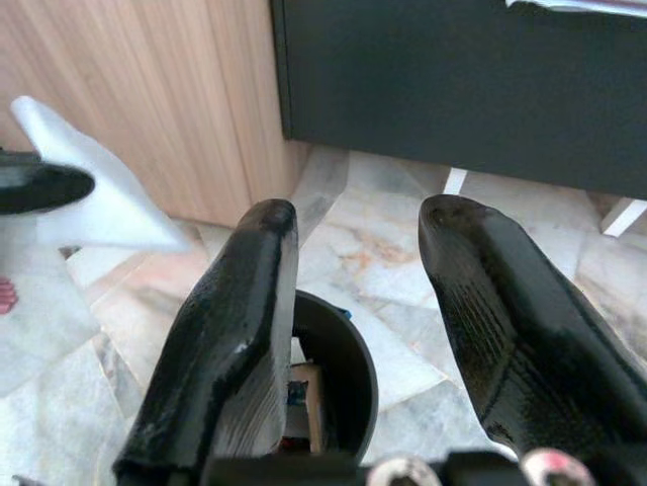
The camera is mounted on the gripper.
Next, the distance between pixel <392, 308> and pixel <164, 59>. Report lengths in millimeters. Return JSON.
Answer:
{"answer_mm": 579}
I'd like the distance from the camera to pixel <276, 421>. Report lengths in millimeters. Return JSON.
Answer:
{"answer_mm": 71}
camera to pixel <102, 295> distance pls
Report lengths in millimeters. Return JSON.
Answer:
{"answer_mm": 823}
Which one is less deep in the scene, pixel <164, 59> or pixel <169, 292>? Return JSON.
Answer:
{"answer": "pixel <164, 59>"}
